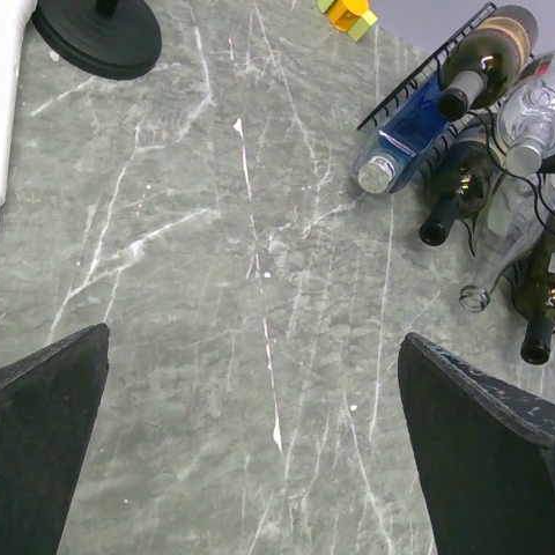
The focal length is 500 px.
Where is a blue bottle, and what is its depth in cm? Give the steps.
Location: (401, 141)
Edges: (386, 121), (428, 150)
Size in the image = √((428 − 386)² + (150 − 121)²) = 51 px
Real size ≈ 5.8 cm
Distance from the camera = focal length × real size ÷ size in the image = 500 × 5.8 ÷ 51 = 56.9 cm
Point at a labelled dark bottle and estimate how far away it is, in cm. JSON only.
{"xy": [550, 286], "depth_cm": 61.1}
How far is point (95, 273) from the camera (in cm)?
36.5
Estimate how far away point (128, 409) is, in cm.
34.2
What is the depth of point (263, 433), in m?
0.392
